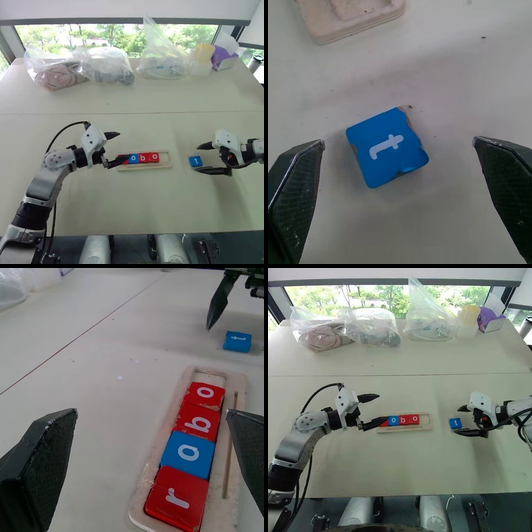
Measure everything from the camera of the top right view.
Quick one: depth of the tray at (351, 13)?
14.2 centimetres.

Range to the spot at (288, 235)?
6.1 centimetres.

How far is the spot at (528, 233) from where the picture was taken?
7.0 centimetres.

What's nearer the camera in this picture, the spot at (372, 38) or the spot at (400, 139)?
The spot at (400, 139).

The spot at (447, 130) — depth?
13.2 centimetres.

